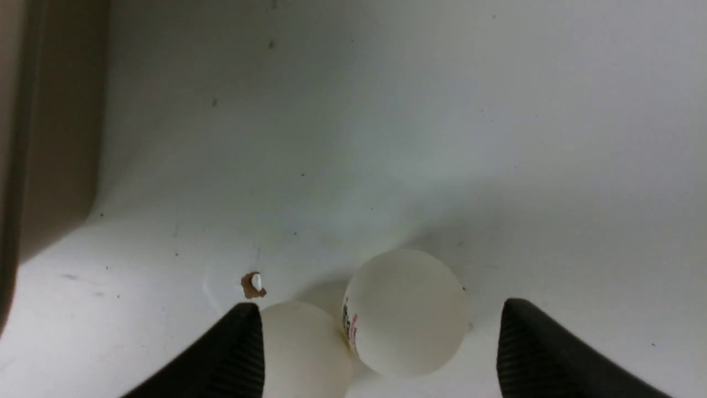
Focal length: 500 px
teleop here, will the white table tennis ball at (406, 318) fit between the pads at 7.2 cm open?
Yes.
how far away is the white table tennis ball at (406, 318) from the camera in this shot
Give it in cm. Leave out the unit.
15.1
